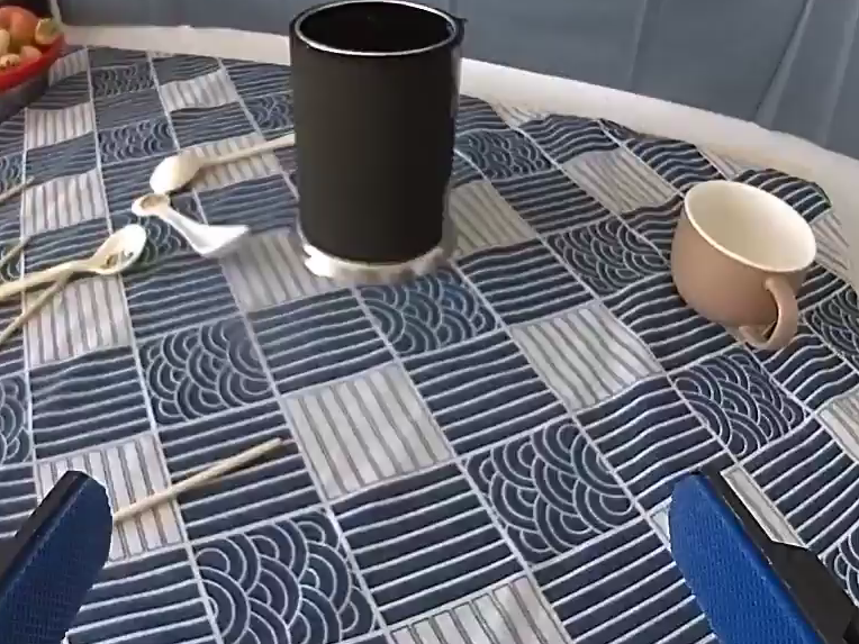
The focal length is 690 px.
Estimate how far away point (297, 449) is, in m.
0.365
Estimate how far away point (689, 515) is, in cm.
10.4
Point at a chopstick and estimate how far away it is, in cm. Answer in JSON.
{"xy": [11, 253], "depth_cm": 48.3}
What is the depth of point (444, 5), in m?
0.690
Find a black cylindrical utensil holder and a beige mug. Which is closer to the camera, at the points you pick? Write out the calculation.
Black cylindrical utensil holder: pixel (373, 65), depth ≈ 36.9 cm
Beige mug: pixel (754, 228), depth ≈ 44.1 cm
Comparison: 36.9 < 44.1
Closer: black cylindrical utensil holder
